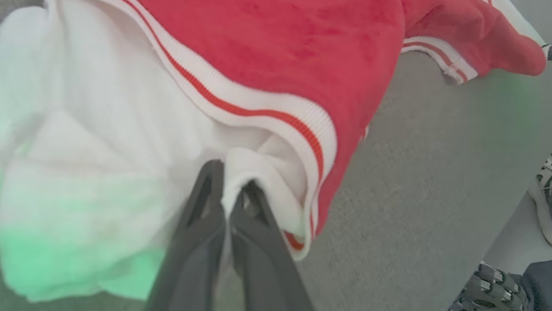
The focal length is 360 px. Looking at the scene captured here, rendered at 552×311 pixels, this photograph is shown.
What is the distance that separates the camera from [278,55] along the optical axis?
0.152 meters

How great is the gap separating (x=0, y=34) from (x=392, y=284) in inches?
8.07

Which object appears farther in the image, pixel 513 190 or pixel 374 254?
pixel 513 190

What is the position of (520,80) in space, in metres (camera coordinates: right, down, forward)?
(0.240, -0.074, 0.374)

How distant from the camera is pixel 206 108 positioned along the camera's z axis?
0.422 ft

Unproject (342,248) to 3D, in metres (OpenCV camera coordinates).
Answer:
(0.032, 0.045, 0.182)

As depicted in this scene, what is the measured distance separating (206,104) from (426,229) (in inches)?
6.29

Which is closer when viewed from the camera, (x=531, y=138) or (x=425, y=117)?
(x=425, y=117)

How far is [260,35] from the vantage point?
0.519ft

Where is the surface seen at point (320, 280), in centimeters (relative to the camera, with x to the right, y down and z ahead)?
(2.0, 5.7, 17.0)

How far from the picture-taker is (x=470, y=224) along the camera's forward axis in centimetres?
25.0

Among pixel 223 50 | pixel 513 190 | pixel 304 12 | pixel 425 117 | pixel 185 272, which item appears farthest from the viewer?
pixel 513 190

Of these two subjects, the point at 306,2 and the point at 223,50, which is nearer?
the point at 223,50

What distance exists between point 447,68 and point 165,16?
220 mm

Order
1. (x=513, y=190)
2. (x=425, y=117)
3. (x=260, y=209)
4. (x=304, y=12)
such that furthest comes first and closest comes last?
(x=513, y=190) > (x=425, y=117) > (x=304, y=12) > (x=260, y=209)

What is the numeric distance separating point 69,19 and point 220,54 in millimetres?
58

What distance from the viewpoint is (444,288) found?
21.9 cm

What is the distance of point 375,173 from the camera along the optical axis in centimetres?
20.8

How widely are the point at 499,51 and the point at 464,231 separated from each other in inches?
5.35

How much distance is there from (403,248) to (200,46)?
153 millimetres

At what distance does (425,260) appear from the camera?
0.216 meters

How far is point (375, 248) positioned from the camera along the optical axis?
196 millimetres

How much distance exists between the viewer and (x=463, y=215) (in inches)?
9.80
